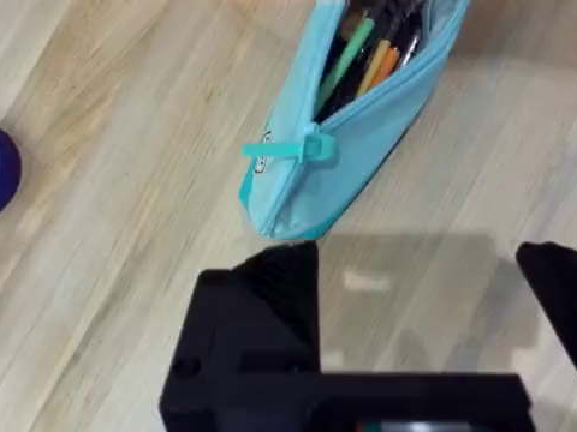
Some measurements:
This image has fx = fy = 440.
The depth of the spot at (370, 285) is 13.7 inches.
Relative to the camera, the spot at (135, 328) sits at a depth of 15.1 inches.
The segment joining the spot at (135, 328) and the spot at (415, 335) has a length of 9.3 inches.
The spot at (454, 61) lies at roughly 14.1 inches from the camera.
